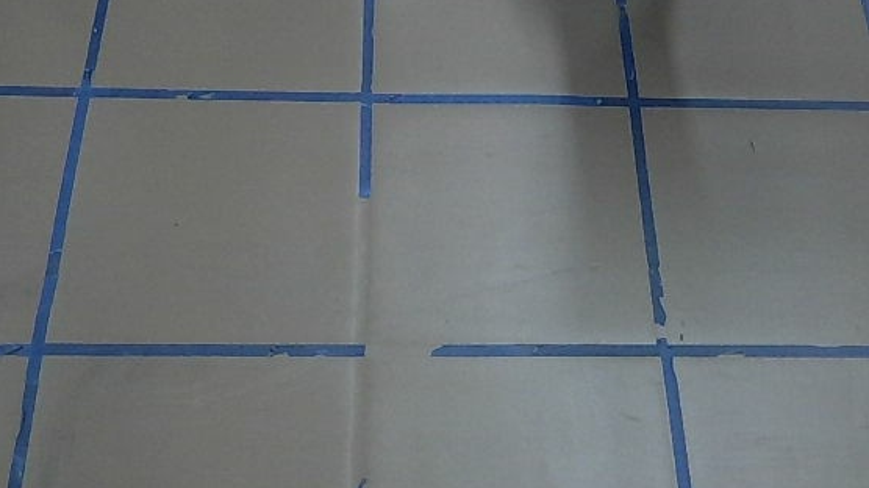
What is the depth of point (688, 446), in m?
0.826
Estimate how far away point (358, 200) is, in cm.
91.5
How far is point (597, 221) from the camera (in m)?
0.918
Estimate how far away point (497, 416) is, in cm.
83.1
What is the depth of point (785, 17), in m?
1.040
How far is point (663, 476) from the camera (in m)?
0.814
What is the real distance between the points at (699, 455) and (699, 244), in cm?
17.9
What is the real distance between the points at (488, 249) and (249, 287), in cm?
19.7
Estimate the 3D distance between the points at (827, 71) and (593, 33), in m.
0.219
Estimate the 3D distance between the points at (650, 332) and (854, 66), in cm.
34.9
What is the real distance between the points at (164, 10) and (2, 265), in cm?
28.1
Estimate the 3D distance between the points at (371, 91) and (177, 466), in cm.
36.3
